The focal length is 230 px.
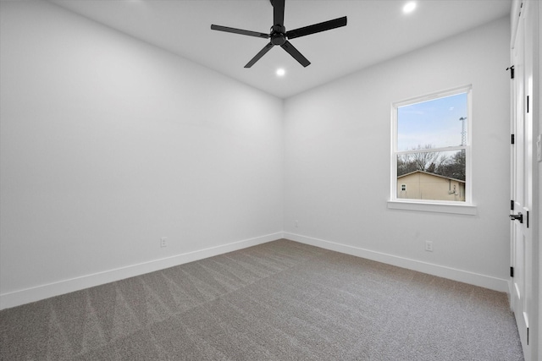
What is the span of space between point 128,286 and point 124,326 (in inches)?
34.0

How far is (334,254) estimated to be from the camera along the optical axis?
386 centimetres

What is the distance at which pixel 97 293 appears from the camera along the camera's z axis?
248 cm

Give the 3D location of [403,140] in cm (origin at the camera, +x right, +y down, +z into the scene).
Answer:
(195, -59, 343)

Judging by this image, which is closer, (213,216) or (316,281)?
(316,281)

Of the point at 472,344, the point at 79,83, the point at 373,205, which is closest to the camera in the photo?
the point at 472,344

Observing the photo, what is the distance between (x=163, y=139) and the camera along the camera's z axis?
10.6ft

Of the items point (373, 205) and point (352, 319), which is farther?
point (373, 205)

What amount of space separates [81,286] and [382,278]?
3484mm

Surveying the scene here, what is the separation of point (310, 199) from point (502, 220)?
2.62 metres

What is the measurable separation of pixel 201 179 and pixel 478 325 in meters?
3.53

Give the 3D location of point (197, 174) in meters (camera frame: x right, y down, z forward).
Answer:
(-1.14, -0.09, 3.62)

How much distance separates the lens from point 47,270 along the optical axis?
2.40 m

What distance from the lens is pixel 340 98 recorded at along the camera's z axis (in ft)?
13.2

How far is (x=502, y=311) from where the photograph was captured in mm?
2129

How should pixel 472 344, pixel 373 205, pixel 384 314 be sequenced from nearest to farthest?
pixel 472 344, pixel 384 314, pixel 373 205

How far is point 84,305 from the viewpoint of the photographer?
88.4 inches

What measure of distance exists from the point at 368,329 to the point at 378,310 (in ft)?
1.13

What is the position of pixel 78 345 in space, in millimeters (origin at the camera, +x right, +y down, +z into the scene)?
(-1413, 1211, 1707)

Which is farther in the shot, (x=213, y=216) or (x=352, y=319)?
(x=213, y=216)

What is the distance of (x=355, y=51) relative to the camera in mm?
3248

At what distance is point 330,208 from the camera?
4.13 m

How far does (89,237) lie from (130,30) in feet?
8.31
